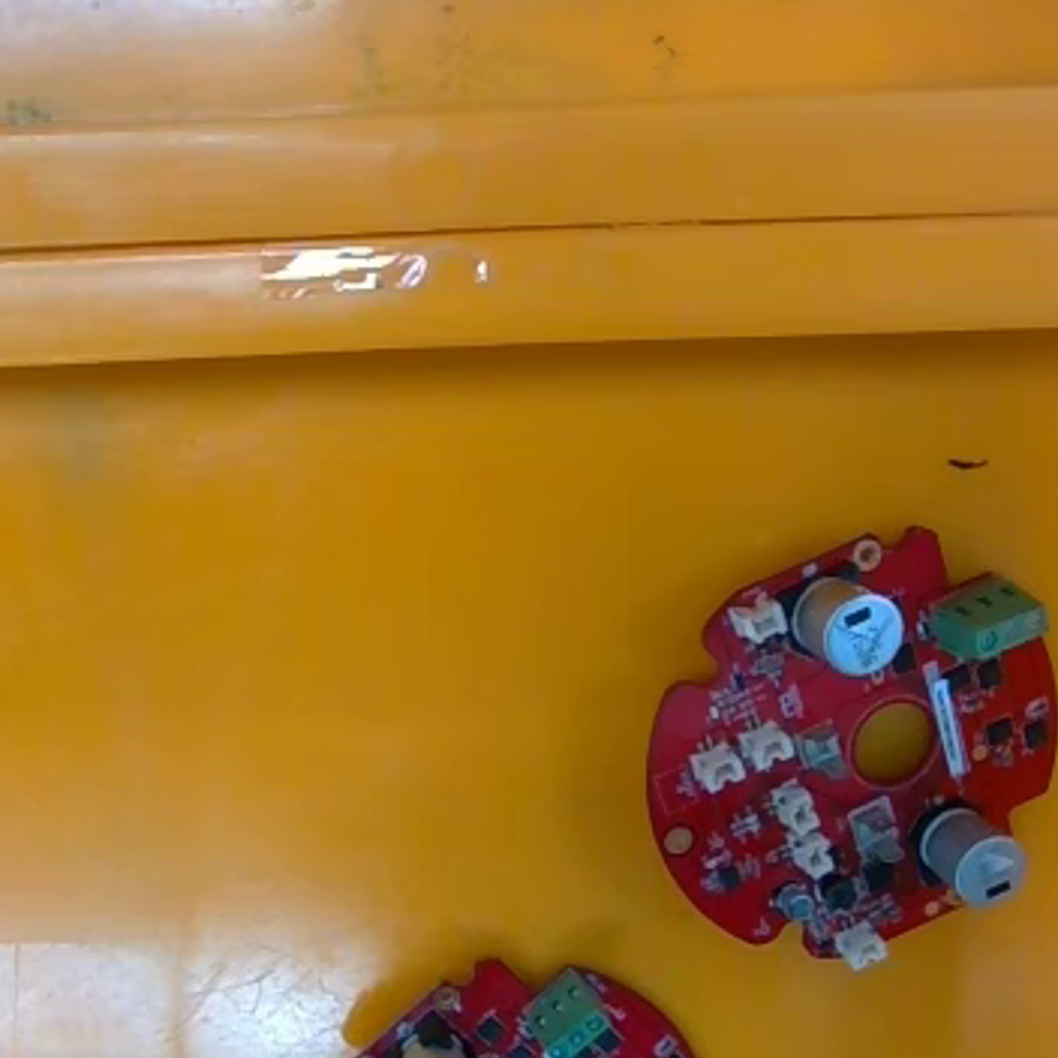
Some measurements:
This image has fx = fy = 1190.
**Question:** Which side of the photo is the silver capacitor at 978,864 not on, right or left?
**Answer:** left

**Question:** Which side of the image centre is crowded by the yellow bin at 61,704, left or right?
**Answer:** left

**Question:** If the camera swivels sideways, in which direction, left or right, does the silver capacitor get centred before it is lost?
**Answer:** right

